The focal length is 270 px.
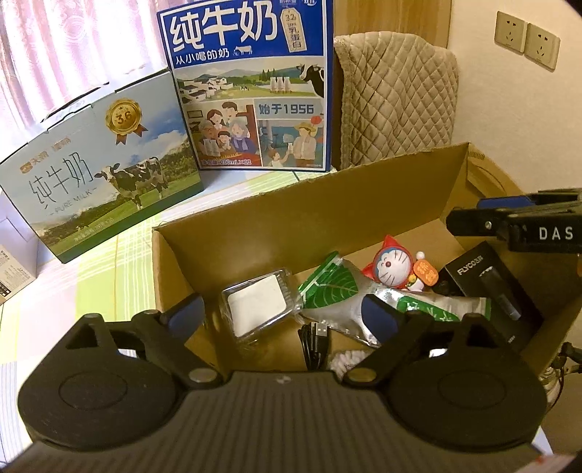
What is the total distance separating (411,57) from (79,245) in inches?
27.79

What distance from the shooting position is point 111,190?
31.5 centimetres

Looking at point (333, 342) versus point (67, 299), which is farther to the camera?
point (67, 299)

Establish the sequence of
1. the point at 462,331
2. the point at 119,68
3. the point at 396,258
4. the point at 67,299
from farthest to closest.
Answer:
1. the point at 119,68
2. the point at 67,299
3. the point at 396,258
4. the point at 462,331

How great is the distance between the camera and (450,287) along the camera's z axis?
0.237 m

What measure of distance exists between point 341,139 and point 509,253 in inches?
14.40

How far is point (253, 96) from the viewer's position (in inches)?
13.14

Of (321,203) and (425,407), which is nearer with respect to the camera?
(425,407)

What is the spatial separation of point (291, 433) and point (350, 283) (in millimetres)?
216

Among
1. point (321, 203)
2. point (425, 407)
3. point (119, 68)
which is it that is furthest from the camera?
point (119, 68)

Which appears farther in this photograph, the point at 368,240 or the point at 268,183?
the point at 268,183

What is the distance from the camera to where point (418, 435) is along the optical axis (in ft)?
0.123

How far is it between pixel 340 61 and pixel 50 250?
552 mm

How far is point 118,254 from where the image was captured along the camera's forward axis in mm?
337

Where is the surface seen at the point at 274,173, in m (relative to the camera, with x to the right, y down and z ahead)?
(-0.015, -0.092, 0.425)

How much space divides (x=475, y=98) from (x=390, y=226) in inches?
21.34

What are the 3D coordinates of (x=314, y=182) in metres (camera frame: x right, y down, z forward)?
(0.024, -0.039, 0.210)

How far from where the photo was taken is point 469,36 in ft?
1.379

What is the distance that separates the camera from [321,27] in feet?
0.821

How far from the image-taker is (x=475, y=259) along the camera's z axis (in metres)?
0.241

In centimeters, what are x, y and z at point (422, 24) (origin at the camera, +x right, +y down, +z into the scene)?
(32.2, -47.9, 42.8)

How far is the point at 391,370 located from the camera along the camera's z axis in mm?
61

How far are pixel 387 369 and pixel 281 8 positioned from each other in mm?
344
